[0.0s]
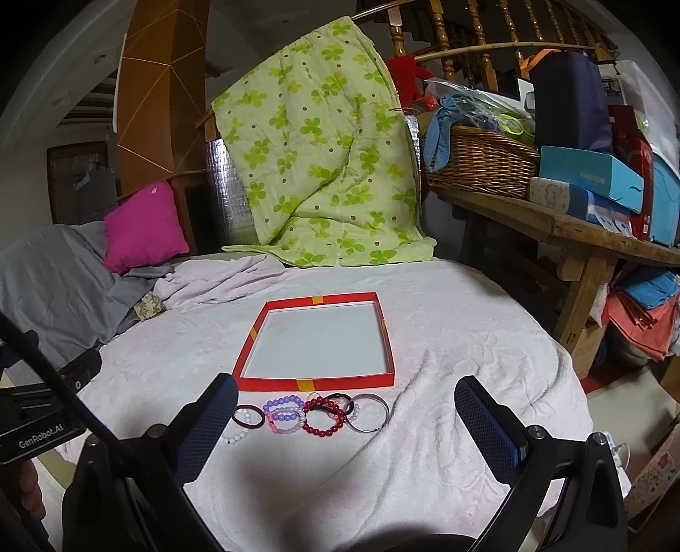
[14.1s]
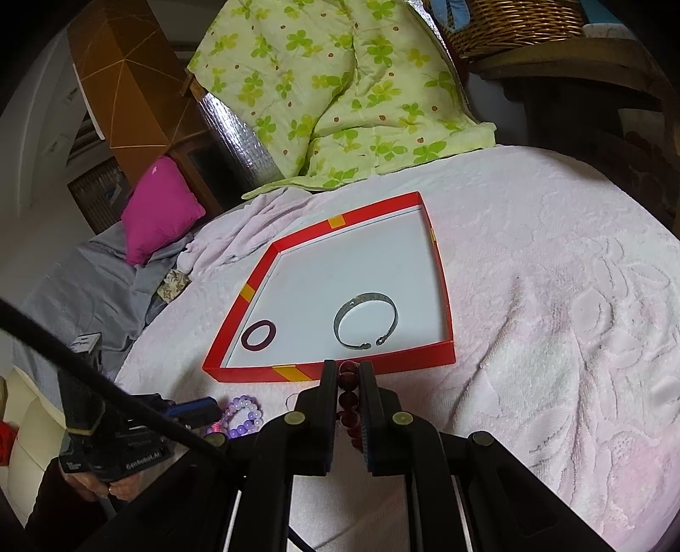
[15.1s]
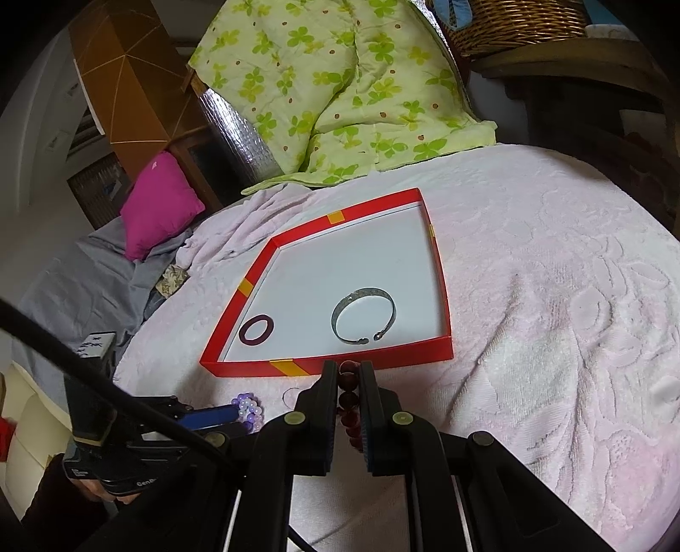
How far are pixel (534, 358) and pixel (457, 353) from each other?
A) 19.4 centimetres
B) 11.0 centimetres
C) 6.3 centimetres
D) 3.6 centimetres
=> C
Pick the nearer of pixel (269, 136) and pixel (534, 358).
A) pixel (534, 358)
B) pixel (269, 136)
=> A
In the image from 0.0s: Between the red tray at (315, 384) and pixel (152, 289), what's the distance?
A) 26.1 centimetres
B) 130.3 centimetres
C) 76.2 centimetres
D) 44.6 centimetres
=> C
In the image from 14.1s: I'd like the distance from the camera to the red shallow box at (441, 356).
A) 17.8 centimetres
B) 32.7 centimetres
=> A
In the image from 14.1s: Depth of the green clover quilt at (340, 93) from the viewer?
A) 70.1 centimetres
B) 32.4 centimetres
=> A
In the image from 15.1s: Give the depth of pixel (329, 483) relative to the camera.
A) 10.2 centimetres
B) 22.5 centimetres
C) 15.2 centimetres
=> C
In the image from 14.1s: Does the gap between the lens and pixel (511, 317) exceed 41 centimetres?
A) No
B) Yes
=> A
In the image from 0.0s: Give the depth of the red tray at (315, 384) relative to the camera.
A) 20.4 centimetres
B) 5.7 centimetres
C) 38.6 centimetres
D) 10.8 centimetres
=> C
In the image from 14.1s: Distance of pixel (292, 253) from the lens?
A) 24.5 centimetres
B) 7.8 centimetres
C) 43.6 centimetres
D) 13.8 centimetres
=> C
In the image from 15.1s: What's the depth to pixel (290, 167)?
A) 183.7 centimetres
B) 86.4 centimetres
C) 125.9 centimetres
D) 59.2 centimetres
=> B
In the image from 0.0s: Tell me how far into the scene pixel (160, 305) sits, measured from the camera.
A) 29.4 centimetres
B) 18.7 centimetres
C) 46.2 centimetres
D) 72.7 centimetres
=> D
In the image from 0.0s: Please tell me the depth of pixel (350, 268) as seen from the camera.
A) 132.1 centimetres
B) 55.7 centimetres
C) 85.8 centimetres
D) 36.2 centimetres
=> C
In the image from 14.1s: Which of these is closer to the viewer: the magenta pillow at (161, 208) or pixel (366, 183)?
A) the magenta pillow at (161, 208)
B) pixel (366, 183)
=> B
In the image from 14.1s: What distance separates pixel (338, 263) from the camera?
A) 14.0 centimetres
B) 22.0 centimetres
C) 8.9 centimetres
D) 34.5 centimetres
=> D
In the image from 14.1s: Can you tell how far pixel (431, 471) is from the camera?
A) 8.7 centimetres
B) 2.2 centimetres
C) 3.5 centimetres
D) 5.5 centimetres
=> D
